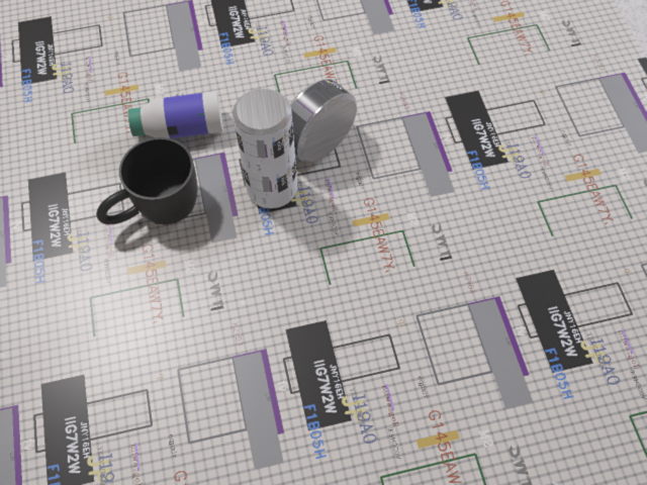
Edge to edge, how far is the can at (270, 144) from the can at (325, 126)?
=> 0.4 cm
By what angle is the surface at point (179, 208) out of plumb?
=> 6 deg
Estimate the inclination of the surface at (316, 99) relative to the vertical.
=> 85 deg
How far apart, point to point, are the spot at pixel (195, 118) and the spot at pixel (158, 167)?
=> 6.4 cm
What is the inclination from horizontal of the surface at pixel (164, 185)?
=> 0 deg
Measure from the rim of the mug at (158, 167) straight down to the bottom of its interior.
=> 5.4 cm
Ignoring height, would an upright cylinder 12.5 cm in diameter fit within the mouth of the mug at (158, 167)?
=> no
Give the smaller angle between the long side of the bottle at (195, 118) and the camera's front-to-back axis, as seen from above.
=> 83 deg
